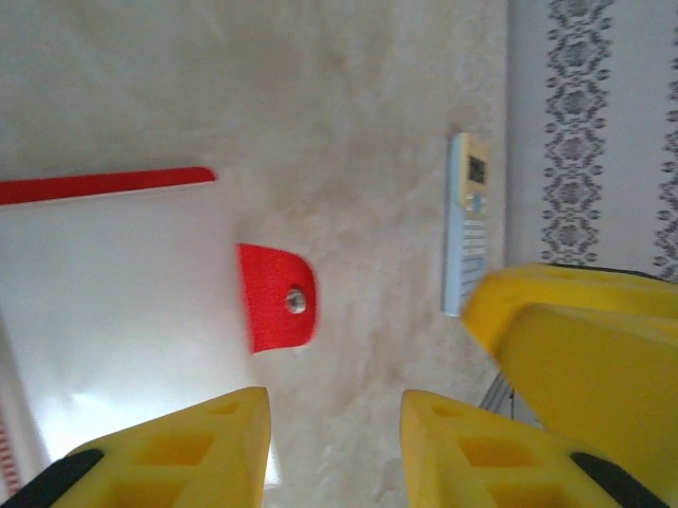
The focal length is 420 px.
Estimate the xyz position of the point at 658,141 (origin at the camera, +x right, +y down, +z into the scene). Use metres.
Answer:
(0.399, -0.142, 0.503)

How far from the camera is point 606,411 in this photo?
0.07m

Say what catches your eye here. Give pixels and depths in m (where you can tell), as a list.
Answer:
- small screen (477, 169): 0.391 m
- metal snap (297, 302)

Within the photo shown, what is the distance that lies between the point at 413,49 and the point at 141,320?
26.2 centimetres

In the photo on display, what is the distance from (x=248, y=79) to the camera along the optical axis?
171mm

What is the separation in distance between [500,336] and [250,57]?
148 millimetres

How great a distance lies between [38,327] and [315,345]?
0.440ft

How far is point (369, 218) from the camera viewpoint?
0.853 ft

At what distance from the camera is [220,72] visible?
160 millimetres

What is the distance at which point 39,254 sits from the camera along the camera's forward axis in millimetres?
113

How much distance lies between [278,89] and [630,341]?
0.17 metres

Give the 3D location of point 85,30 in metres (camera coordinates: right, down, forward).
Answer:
(-0.071, -0.066, 0.119)

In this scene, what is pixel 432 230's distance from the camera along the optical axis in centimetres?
34.7

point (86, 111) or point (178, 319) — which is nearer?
point (86, 111)

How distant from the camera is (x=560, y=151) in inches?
22.14

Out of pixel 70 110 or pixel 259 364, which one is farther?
pixel 259 364

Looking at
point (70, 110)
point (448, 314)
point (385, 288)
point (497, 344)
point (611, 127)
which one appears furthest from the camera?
point (611, 127)

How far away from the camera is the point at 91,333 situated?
0.400 feet
